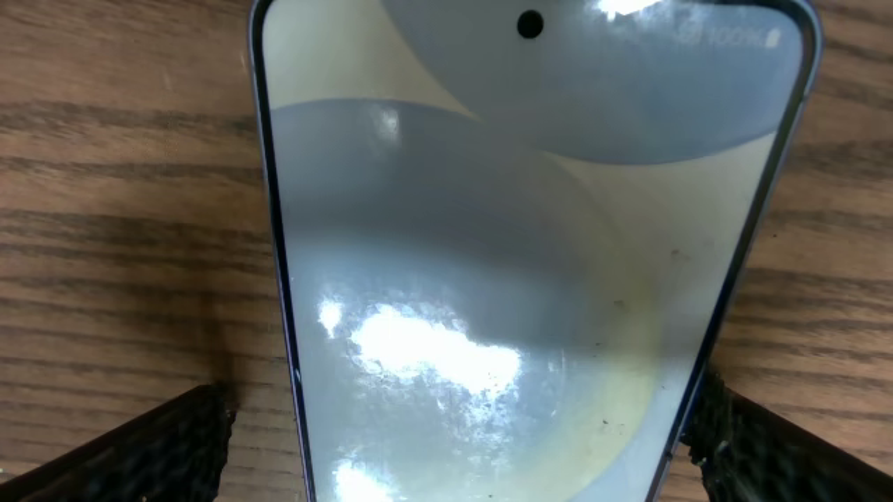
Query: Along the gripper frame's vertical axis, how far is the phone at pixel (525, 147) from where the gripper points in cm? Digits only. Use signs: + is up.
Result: +5.6
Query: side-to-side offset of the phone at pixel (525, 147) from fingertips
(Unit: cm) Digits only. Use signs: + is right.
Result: +1.3
